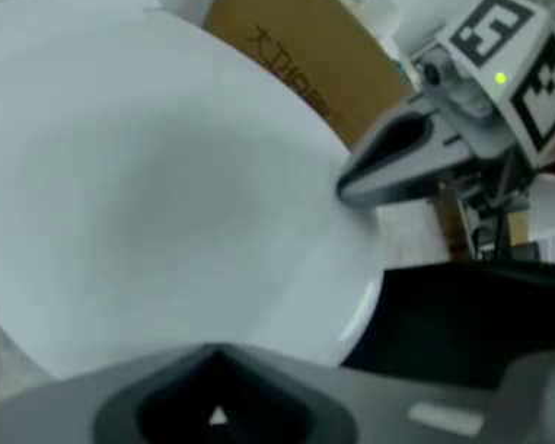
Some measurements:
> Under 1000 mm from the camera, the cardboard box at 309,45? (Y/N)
Y
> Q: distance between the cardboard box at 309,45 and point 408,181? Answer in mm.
554
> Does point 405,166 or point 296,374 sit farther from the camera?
point 405,166
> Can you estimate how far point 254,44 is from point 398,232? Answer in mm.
1646
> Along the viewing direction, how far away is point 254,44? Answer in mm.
575
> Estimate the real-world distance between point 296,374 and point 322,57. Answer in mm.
652
